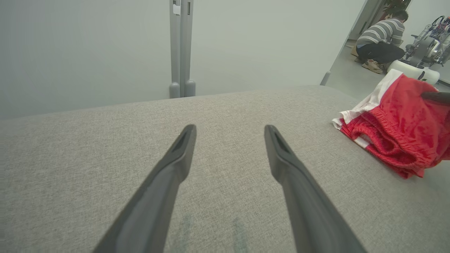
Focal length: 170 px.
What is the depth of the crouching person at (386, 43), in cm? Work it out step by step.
Physical size ≈ 52.6 cm
Endpoints: (372, 25), (398, 59)
Apparent size = √((398 - 372)² + (59 - 25)²) = 43 px
Depth = focal length · physical size / apparent size = 170 · 52.6 / 43 = 208.0 cm
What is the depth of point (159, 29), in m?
0.488
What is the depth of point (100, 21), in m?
0.412
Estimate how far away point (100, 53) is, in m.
0.452
